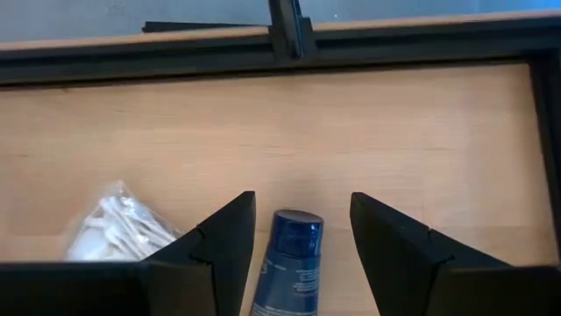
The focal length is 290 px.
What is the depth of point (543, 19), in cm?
16.2
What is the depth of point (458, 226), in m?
0.167
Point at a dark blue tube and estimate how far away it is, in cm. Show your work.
Position in the image: (294, 264)
Edges: (264, 262), (319, 265)
Apparent span = sqrt((319 - 264)^2 + (265 - 262)^2) = 55 px
Physical span ≈ 2.9 cm
Distance = focal length * physical span / apparent span = 290 * 2.9 / 55 = 15.3 cm
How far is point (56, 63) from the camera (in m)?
0.185
